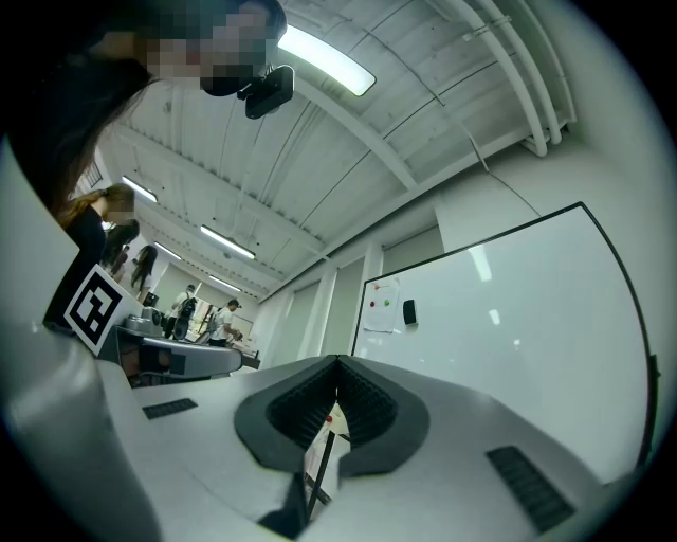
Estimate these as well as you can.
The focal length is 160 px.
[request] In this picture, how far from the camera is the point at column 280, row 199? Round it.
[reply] approximately 205 cm
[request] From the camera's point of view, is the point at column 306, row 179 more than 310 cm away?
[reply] no
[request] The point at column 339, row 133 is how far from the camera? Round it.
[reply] approximately 122 cm
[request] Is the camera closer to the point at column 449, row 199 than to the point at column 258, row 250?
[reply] yes
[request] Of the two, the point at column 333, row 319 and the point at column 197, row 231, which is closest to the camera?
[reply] the point at column 333, row 319
